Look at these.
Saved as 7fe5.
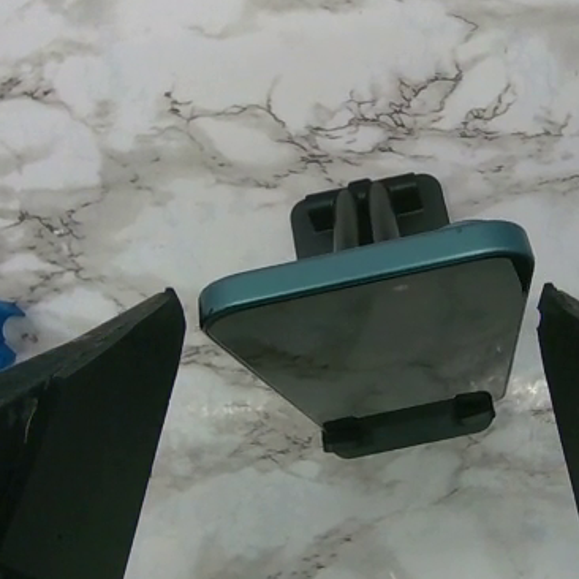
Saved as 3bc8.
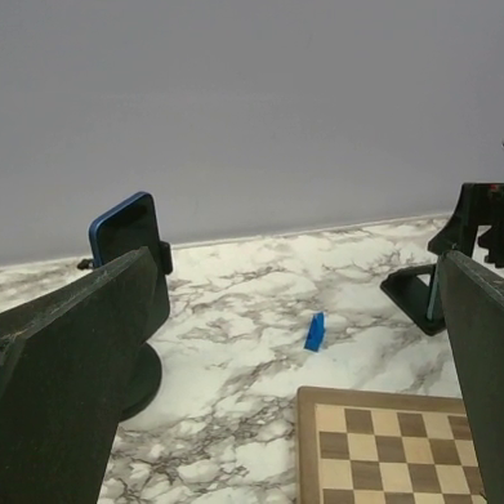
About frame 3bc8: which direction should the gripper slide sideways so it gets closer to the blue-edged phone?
left

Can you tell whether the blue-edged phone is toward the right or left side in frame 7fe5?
right

